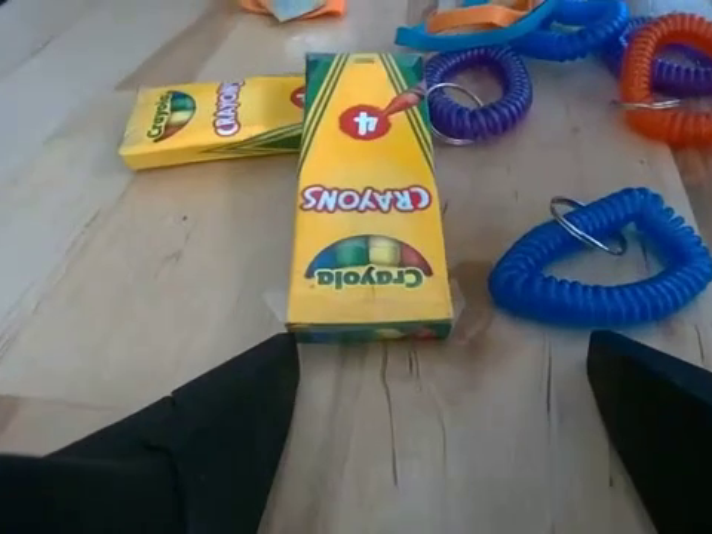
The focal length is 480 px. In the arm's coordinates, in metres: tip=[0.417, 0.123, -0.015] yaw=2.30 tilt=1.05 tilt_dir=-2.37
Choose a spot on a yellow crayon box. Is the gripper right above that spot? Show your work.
Yellow crayon box: pixel (370, 287)
Where the gripper would land: (454, 359)
Gap right in the picture ~ -0.019 m
Gap up in the picture ~ 0.010 m
Picture right, in the arm's axes = (cos(yaw), sin(yaw)) = (cos(2.30), sin(2.30)) = (-0.666, 0.746)
Picture up, in the arm's axes = (-sin(yaw), cos(yaw)) = (-0.746, -0.666)
Move = gap right * picture right + gap up * picture up = -0.019 * (-0.666, 0.746) + 0.010 * (-0.746, -0.666) = (0.005, -0.021) m
Goal = tip + move = (0.417, 0.123) + (0.005, -0.021) = (0.422, 0.102) m
Length of the move = sqrt(0.005**2 + (-0.021)**2) = 0.022 m
Lined up (within 0.02 m)? 0.022 >= 0.02, so no
